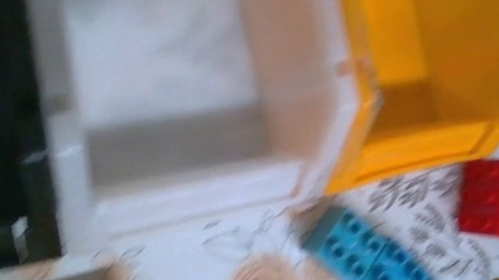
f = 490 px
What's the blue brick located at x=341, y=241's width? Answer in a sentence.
For the blue brick located at x=341, y=241, the width is 3.6 cm.
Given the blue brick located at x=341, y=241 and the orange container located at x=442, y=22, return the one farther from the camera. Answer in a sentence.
Of the blue brick located at x=341, y=241 and the orange container located at x=442, y=22, the more remote from the camera is the orange container.
